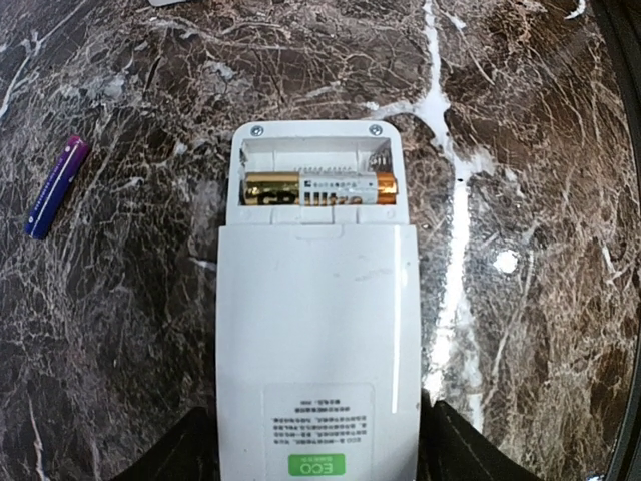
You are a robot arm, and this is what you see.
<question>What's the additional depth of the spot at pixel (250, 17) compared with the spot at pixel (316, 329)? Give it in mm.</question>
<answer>44</answer>
